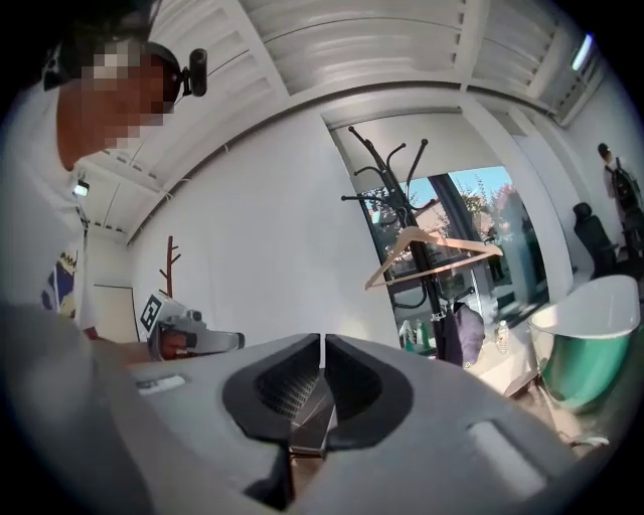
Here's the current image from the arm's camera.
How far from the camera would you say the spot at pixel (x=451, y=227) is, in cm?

about 94 cm

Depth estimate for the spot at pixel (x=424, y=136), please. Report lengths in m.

about 0.94 m

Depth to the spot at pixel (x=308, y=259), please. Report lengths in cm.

about 81 cm

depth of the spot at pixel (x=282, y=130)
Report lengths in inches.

about 42 in

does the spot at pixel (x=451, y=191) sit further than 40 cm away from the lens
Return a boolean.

true

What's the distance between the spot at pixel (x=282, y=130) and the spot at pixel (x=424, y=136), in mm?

about 1217 mm

